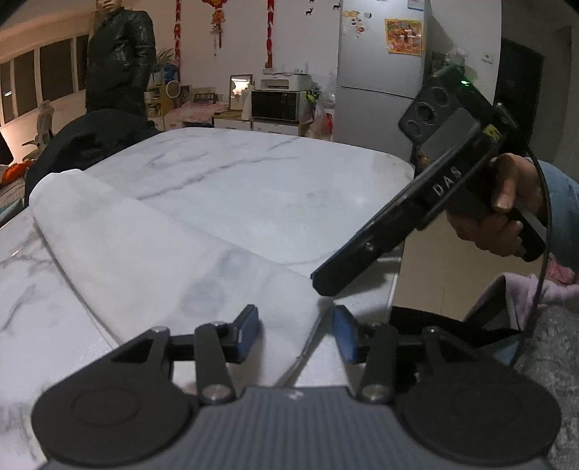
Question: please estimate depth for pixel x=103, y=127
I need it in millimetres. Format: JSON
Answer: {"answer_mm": 712}

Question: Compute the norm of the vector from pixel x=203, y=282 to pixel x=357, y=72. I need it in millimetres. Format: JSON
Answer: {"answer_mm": 1806}

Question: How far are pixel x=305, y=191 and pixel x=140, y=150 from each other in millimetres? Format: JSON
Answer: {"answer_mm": 387}

